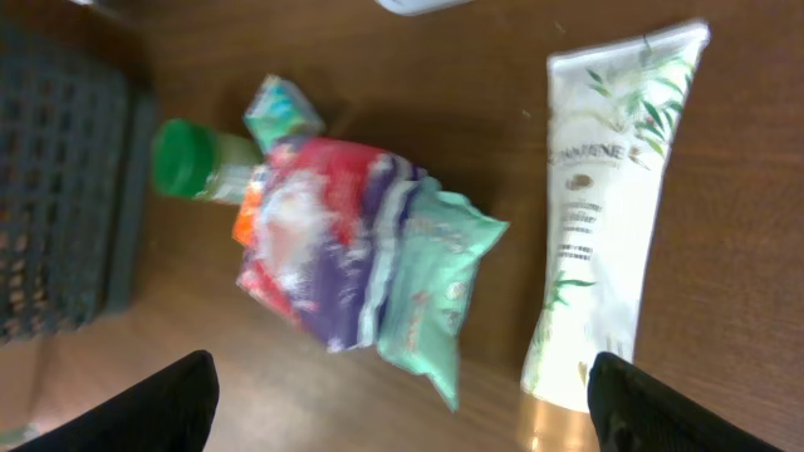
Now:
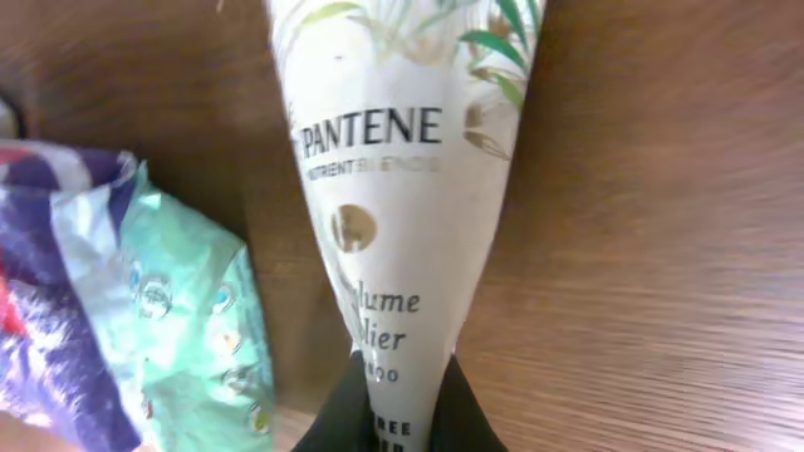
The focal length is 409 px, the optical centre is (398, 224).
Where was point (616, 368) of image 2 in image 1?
[711, 347]
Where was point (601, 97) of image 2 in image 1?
[731, 209]
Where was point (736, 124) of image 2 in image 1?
[796, 235]
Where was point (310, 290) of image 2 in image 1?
[514, 276]
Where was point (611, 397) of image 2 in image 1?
[705, 364]
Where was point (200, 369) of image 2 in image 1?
[440, 298]
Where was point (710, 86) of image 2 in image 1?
[786, 216]
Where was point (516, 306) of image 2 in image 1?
[658, 305]
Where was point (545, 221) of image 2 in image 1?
[687, 261]
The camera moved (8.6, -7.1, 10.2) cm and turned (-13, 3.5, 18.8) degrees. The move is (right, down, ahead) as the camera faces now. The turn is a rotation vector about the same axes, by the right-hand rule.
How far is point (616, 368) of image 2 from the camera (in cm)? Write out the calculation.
Same point in image 1: (711, 347)
Lens distortion: small
Without the rotation = (711, 347) rotated by (13, -3.5, -18.8) degrees = (676, 153)
Disparity in y = 153 - 368 = -215 px
Pixels from centre = 153 - 224 = -71 px
Depth = (focal length * move down - pixels from centre * move ahead) / disparity = (409 * (-7.1) - (-71) * 10.2) / (-215) = (-2903.9 - (-724.2)) / (-215) = -2179.7 / (-215) = 10.1 cm
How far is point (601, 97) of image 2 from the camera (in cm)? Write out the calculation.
Same point in image 1: (731, 209)
Lens distortion: small
Without the rotation = (731, 209) rotated by (13, -3.5, -18.8) degrees = (673, 12)
Disparity in y = 12 - 97 = -85 px
Pixels from centre = 12 - 224 = -212 px
Depth = (focal length * move down - pixels from centre * move ahead) / disparity = (409 * (-7.1) - (-212) * 10.2) / (-85) = (-2903.9 - (-2162.4)) / (-85) = -741.5 / (-85) = 8.7 cm
